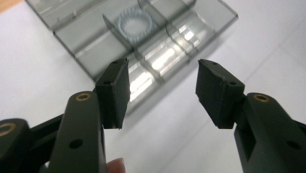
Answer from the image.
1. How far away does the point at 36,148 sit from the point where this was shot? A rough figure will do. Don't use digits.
six centimetres
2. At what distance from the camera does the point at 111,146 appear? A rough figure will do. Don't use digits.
nineteen centimetres
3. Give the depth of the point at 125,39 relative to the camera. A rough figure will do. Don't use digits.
twenty-two centimetres
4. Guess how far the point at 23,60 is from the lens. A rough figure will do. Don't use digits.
twenty centimetres
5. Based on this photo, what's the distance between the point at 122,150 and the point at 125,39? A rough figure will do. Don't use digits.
fifteen centimetres
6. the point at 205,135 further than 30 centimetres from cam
no
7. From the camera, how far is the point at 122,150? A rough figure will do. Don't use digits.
nineteen centimetres
